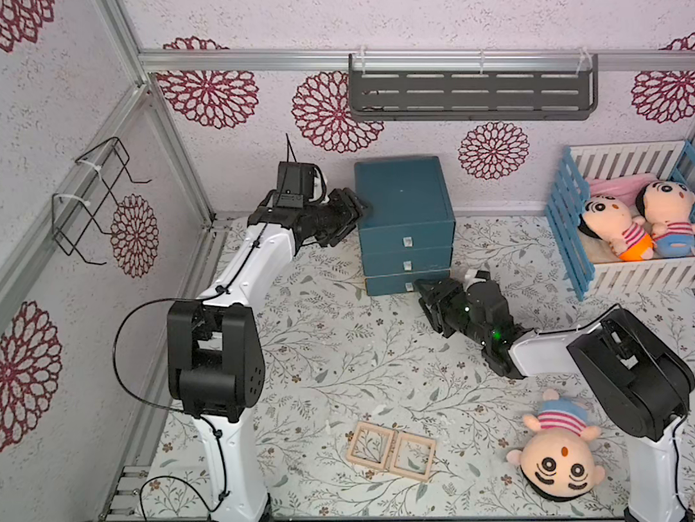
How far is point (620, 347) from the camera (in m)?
0.606
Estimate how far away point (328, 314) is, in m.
1.053
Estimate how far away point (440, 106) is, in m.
0.960
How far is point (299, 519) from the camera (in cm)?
80.4
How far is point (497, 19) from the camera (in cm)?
91.5
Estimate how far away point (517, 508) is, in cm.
80.2
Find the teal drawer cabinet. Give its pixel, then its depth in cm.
(408, 231), 93.9 cm
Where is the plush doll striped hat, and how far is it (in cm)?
(556, 460), 76.3 cm
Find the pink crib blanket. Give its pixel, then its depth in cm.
(627, 186), 114.0 cm
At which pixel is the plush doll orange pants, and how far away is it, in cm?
(640, 249), 103.6 cm
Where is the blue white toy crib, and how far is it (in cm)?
(679, 161), 114.0 cm
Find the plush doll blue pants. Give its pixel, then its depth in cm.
(667, 206), 103.9 cm
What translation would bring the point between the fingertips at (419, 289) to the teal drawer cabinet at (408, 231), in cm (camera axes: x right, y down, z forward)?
-2.1, -11.5, -2.8
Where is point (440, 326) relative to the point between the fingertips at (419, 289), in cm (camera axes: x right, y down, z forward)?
4.0, 6.6, -6.5
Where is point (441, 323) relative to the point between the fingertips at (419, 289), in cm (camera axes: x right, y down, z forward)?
4.1, 5.9, -7.3
